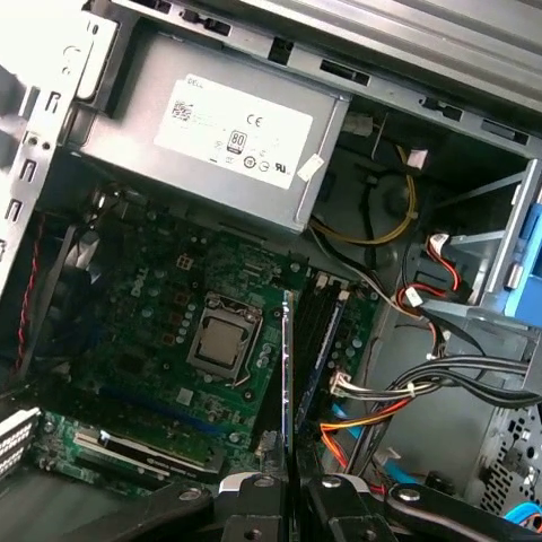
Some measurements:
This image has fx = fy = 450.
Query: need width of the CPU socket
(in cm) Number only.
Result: 5.0
